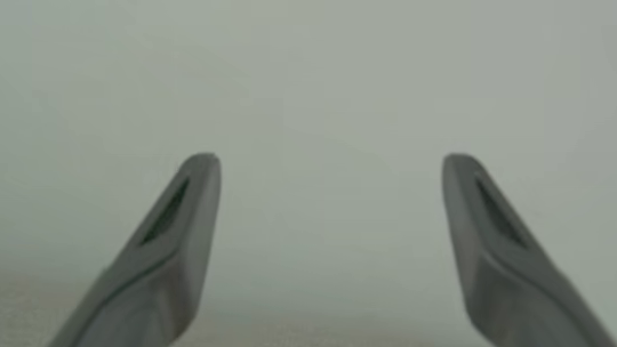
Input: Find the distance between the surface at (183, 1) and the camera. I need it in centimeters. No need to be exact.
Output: It's 53cm away.
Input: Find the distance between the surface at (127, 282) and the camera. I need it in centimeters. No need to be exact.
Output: It's 8cm away.
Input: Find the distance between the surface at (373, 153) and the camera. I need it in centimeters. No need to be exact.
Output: It's 57cm away.
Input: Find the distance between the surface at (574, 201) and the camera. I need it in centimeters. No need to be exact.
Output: It's 57cm away.
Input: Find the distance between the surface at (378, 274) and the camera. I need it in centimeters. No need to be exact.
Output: It's 61cm away.
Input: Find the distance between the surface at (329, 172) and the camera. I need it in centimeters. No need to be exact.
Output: It's 58cm away.
